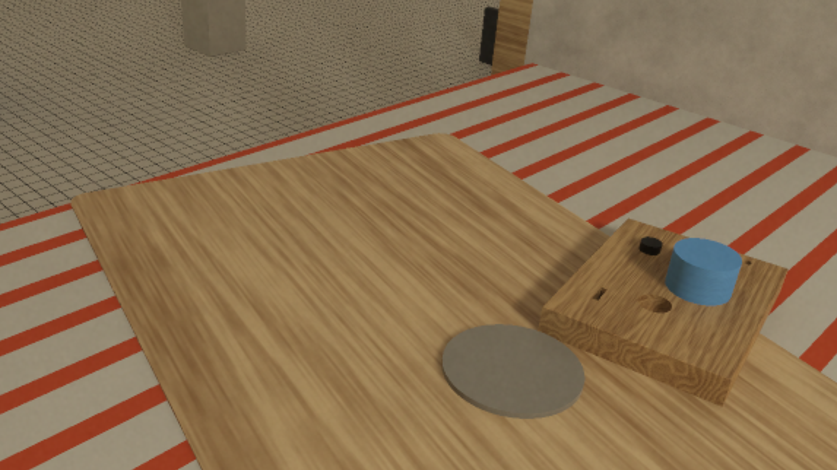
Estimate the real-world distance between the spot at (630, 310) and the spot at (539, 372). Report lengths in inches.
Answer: 3.3 inches.
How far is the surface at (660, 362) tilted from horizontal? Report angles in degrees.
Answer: 89 degrees.
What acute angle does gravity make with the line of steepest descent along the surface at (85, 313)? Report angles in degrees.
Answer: 90 degrees.
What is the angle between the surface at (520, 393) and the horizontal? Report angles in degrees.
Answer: 0 degrees.
